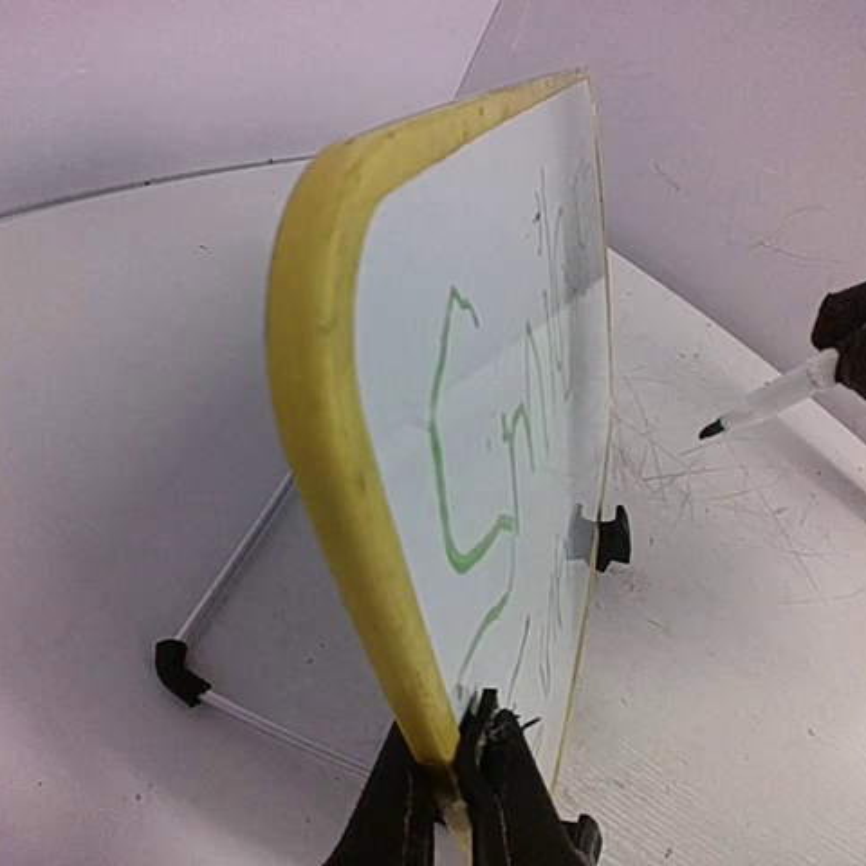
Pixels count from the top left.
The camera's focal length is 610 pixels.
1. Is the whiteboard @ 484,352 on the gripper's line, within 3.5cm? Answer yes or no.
No
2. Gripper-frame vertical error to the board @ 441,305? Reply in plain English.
Nudge it 6.7cm up.
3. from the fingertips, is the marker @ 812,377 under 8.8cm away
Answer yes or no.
No
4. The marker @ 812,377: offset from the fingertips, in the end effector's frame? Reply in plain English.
Move 9.3cm right, 3.6cm up and 7.4cm forward.
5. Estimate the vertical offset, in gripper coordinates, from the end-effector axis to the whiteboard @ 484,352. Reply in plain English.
Move the gripper 5.5cm up.
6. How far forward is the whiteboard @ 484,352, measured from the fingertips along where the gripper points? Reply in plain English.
About 2.9cm along the axis.
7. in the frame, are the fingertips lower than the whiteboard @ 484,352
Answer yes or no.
Yes.
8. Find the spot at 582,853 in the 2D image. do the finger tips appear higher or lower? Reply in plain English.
In the 2D image, the finger tips appear higher than the spot at 582,853.
